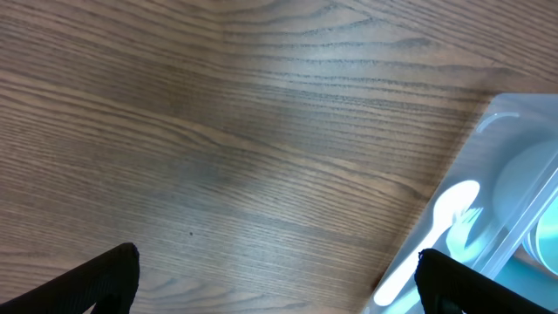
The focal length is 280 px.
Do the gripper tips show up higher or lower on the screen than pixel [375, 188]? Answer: The gripper tips are lower in the camera image.
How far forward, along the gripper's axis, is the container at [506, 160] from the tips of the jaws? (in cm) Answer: Looks like 17.0 cm.
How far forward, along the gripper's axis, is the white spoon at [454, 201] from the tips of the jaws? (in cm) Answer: Looks like 15.3 cm.
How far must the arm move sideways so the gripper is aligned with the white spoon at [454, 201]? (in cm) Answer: About 16.8 cm to the right.
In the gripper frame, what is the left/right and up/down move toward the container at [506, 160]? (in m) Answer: It's 0.218 m to the right and 0.048 m down.
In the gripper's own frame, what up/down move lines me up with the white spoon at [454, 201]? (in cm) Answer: You'd move 8.4 cm down.
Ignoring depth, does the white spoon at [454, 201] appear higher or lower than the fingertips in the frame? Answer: The white spoon at [454, 201] is higher in the frame.
